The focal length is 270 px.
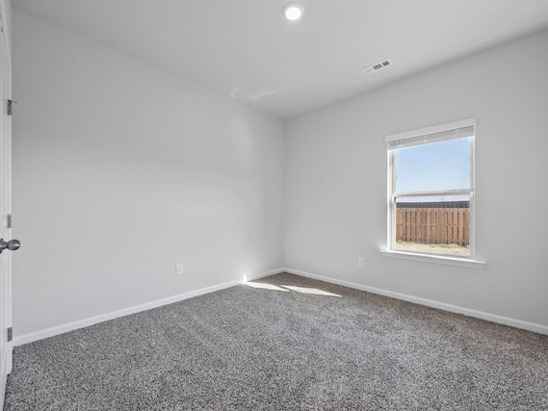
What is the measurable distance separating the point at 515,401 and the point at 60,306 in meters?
3.41

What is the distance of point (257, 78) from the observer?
3.24 m

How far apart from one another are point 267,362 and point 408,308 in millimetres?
1795

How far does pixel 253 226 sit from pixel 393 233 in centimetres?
199

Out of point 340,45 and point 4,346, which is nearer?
point 4,346

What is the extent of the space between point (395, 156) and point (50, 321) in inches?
154

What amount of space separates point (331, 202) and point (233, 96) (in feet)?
6.76

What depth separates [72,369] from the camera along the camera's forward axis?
6.22 ft

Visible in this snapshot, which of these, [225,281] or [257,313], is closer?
[257,313]

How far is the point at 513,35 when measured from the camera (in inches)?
90.2

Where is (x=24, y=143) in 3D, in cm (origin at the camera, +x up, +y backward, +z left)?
(50, -226, 202)

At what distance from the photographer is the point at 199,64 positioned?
9.75 feet

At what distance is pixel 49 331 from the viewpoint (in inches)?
92.2

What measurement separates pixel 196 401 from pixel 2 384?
110cm

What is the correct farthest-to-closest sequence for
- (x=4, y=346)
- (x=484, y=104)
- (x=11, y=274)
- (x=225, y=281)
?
(x=225, y=281), (x=484, y=104), (x=11, y=274), (x=4, y=346)

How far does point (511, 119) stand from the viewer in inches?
93.8

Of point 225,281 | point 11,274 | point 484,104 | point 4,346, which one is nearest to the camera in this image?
point 4,346

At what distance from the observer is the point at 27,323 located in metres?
2.26

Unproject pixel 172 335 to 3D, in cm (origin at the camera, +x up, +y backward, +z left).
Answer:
(-113, -236, 87)

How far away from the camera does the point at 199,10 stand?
217 centimetres

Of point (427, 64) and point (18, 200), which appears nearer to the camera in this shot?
point (18, 200)

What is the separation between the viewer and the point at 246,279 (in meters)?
3.95

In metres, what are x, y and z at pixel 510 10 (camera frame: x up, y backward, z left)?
(1.56, -2.02, -1.89)
